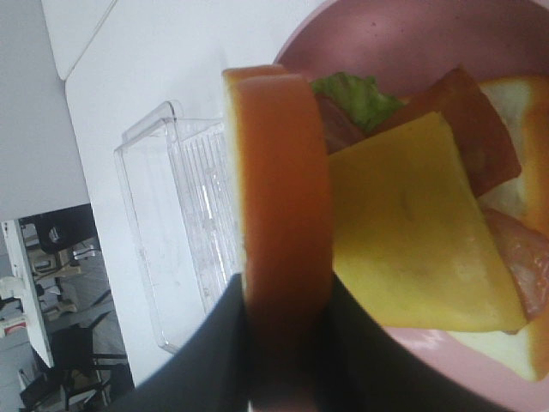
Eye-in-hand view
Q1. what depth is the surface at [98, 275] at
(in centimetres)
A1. 289.5 cm from the camera.

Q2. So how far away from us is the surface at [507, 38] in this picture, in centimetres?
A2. Close to 15.3 cm.

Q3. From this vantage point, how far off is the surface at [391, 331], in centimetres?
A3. 22.4 cm.

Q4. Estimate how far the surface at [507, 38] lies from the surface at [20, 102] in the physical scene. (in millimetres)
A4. That's roughly 701 mm.

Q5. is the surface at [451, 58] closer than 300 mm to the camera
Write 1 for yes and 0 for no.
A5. 1

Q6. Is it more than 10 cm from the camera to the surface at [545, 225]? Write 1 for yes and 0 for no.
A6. 1

